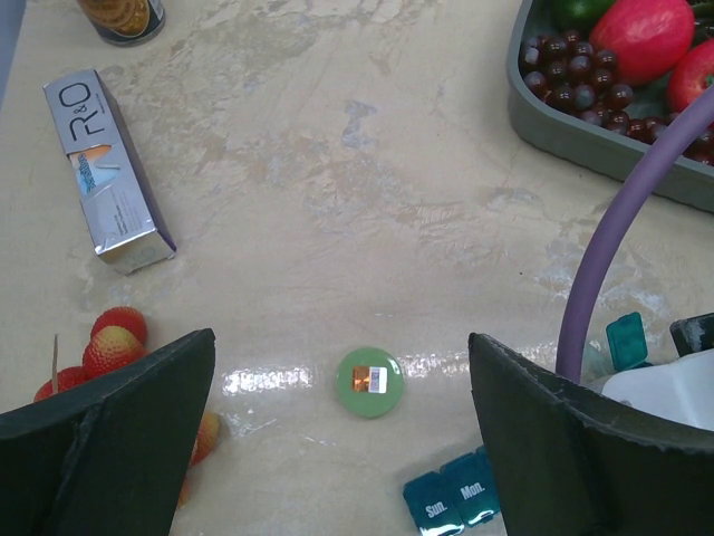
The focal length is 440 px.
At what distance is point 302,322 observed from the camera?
345 millimetres

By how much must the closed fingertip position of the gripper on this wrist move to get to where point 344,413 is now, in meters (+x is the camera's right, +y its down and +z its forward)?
(-0.007, 0.080, 0.172)

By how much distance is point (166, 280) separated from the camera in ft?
1.174

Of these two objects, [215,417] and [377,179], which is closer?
[215,417]

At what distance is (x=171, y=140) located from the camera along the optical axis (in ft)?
1.337

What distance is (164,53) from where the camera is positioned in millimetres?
446

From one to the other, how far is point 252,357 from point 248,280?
6.3 centimetres

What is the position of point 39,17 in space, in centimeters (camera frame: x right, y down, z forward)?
(-35.1, -27.5, 46.6)

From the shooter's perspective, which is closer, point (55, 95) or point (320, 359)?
point (320, 359)

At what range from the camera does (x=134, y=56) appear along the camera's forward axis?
1.461 ft

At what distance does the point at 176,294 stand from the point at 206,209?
0.260 ft

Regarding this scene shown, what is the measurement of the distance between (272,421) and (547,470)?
10.38 inches

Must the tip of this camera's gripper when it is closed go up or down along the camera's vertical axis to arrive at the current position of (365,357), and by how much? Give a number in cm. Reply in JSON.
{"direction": "down", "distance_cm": 3.8}

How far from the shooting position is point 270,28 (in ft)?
1.497

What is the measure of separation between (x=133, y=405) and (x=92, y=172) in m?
0.325

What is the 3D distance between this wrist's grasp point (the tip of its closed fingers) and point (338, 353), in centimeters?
19.2

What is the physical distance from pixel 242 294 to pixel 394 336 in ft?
0.417

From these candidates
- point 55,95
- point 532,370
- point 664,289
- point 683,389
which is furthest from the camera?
point 55,95

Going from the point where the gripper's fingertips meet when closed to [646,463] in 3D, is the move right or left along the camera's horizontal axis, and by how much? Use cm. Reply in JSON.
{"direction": "right", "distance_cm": 4.6}

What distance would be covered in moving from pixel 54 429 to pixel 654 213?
0.436m

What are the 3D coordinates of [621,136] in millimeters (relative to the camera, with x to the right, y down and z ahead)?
(196, -102, 327)

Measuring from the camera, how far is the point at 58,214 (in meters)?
0.381

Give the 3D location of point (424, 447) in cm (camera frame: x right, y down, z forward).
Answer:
(4.3, 12.6, 31.1)

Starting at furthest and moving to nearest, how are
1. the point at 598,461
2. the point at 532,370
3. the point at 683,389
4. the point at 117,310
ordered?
the point at 117,310
the point at 683,389
the point at 532,370
the point at 598,461

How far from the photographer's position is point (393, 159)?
0.397 m

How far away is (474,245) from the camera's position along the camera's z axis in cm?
36.6

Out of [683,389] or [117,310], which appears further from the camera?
[117,310]
